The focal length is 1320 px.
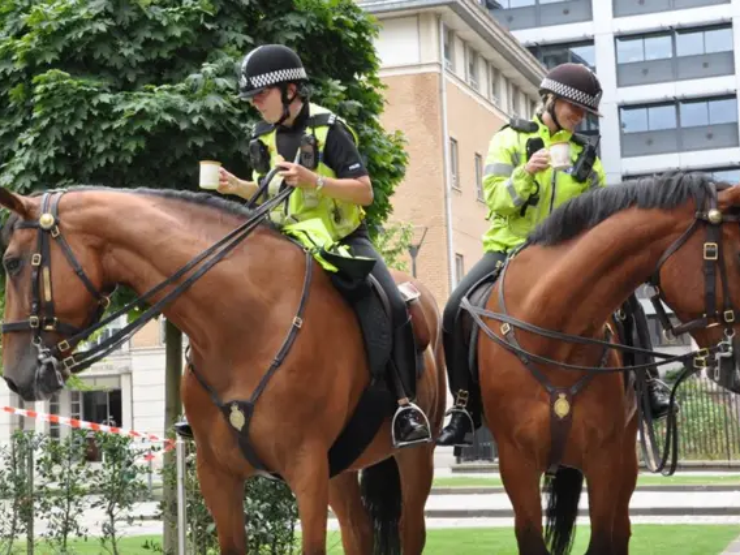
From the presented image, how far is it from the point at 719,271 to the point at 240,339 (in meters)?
2.29

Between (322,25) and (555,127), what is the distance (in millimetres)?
6278

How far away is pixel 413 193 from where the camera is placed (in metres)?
45.3

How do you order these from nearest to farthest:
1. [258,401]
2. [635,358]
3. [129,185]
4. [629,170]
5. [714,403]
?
1. [258,401]
2. [635,358]
3. [129,185]
4. [714,403]
5. [629,170]

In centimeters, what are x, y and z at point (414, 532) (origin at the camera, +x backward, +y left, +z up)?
(-831, -28, -161)

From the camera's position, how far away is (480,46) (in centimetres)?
4999

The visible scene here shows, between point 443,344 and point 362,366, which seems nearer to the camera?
point 362,366

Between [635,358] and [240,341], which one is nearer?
[240,341]

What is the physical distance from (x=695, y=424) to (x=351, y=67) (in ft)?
57.8

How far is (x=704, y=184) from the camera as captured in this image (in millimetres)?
6385

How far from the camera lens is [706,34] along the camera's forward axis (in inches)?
2525

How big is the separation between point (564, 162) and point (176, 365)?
8.40 m

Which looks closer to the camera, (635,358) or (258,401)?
(258,401)

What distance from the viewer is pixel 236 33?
13.4m

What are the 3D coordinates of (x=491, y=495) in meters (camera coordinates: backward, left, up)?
(-23.65, -2.19, -3.92)

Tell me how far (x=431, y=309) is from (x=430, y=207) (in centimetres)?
3678

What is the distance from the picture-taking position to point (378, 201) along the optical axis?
14258 millimetres

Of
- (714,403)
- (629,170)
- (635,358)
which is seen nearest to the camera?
(635,358)

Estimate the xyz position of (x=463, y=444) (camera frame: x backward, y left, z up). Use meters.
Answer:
(-7.80, -0.55, -0.99)

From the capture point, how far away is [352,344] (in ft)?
21.9

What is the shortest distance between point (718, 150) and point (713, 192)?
60368 millimetres

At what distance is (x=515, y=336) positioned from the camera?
7.05m

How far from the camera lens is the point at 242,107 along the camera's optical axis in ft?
42.4
